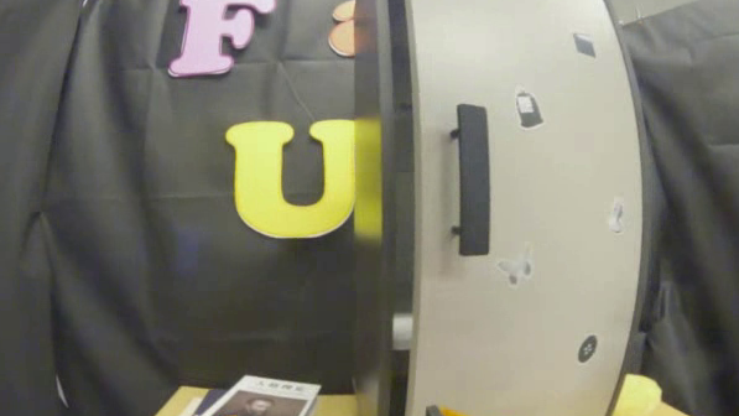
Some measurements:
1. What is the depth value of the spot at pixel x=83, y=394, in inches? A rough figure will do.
33
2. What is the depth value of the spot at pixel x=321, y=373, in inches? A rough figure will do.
41
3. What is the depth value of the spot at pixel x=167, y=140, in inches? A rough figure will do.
40
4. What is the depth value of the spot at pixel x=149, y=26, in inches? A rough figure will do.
41
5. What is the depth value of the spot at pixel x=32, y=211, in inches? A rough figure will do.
32
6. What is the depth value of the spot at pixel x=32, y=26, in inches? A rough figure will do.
30
